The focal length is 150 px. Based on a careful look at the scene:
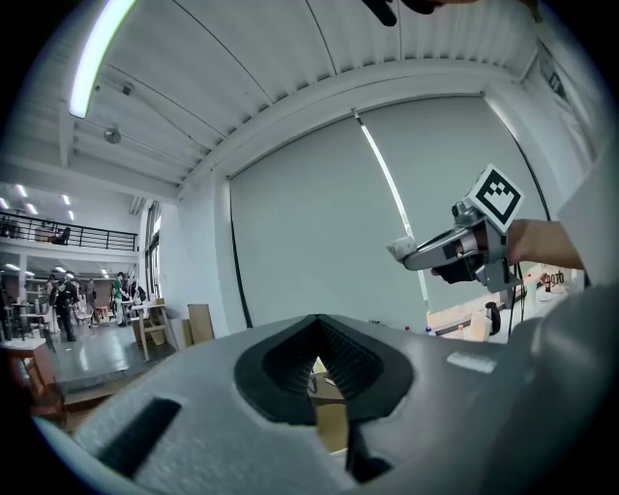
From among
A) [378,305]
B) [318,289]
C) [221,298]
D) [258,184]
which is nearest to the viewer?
[378,305]

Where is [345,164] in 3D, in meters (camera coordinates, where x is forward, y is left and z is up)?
(1.135, -0.271, 0.691)

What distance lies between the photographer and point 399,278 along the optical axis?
37.36 inches

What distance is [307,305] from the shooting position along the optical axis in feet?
3.985

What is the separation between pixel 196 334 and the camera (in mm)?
1423

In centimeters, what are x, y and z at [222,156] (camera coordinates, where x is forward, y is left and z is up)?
(143.2, 109.3, 108.4)

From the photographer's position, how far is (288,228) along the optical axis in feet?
4.313

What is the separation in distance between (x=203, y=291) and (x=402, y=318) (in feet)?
6.561

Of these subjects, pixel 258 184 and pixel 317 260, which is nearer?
pixel 317 260

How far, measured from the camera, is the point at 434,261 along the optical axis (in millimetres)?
173

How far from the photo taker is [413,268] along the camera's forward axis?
208mm

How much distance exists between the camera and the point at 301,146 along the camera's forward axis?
51.51 inches

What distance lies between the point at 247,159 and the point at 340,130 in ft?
3.661

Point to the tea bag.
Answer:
(398, 250)

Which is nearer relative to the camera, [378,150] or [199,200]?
[378,150]

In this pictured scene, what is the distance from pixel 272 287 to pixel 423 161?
172.5 centimetres

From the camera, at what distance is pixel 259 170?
59.11 inches

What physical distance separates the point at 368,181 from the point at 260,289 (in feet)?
4.634
